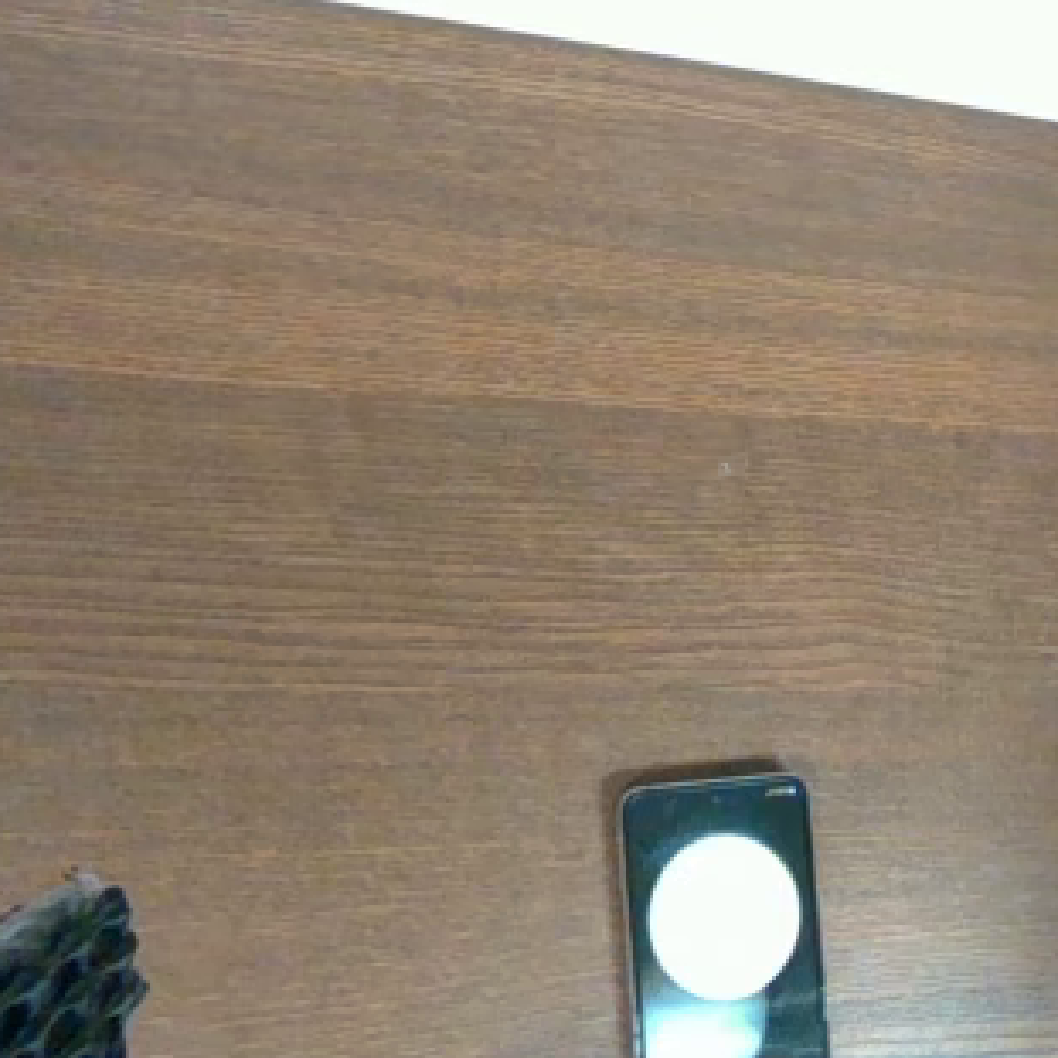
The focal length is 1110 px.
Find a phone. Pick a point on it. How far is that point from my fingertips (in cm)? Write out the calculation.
Where the fingertips would meet: at (655, 964), depth ≈ 9.5 cm
Phone: at (712, 831), depth ≈ 39.4 cm
Ahead = object depth − fingertip depth = 39.4 − 9.5 = 29.9 cm
Right of the fingertips ≈ 1.7 cm
Down from the fingertips ≈ 5.9 cm
Straight-line distance = √(ahead² + right² + down²) = √(29.9² + 1.7² + 5.9²) = 30.5 cm
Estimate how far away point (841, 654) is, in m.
0.426
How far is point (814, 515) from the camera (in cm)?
43.2
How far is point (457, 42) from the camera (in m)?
0.417
